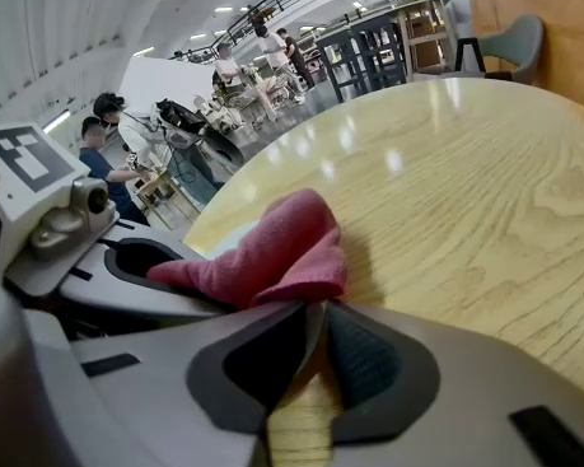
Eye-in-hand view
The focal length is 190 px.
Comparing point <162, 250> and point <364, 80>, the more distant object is point <364, 80>.
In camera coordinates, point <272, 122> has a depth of 3065 millimetres.
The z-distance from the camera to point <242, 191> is 303 millimetres.
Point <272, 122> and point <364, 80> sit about 1852 millimetres from each other.
